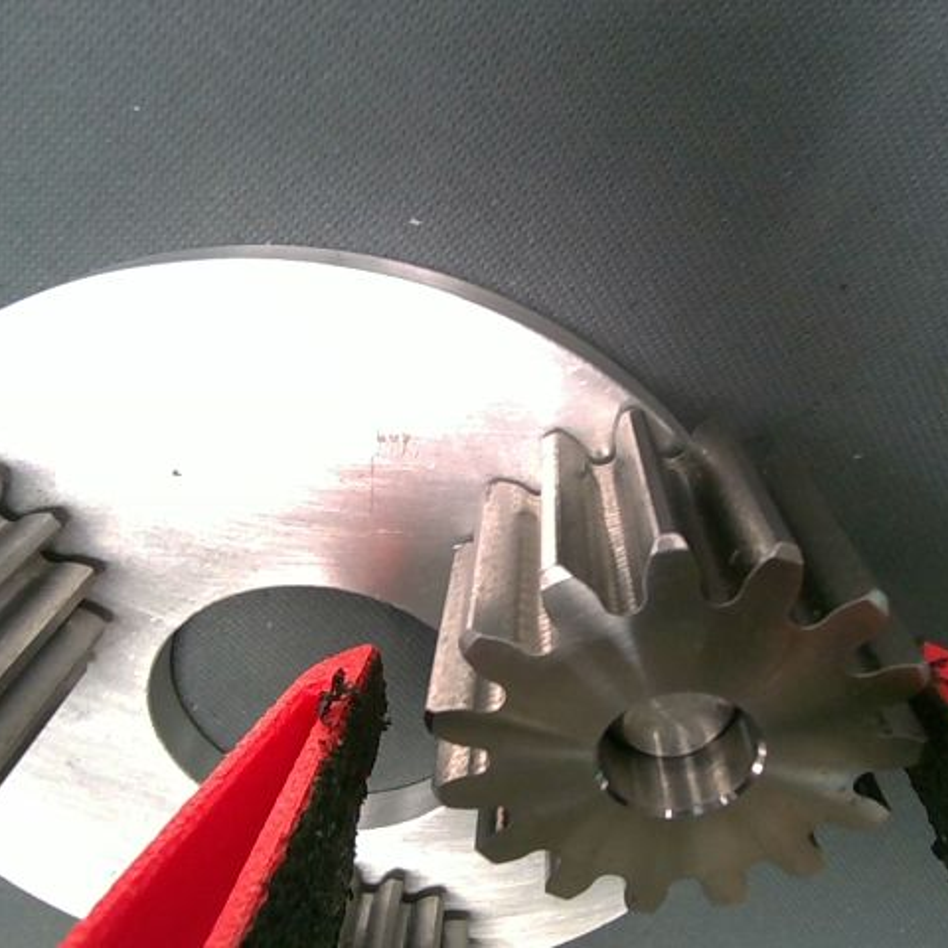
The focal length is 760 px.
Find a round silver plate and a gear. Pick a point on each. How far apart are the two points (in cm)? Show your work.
Round silver plate: pixel (241, 419), depth ≈ 9.3 cm
Gear: pixel (751, 741), depth ≈ 8.0 cm
Difference in the image plane ≈ 6.9 cm
Depth difference = 9.3 - 8.0 = 1.3 cm
Straight-line distance = √(difference in the image plane² + depth difference²) = √(6.9² + 1.3²) = 7.0 cm
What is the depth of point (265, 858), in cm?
6.4
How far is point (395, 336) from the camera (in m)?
0.090
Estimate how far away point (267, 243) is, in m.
0.089
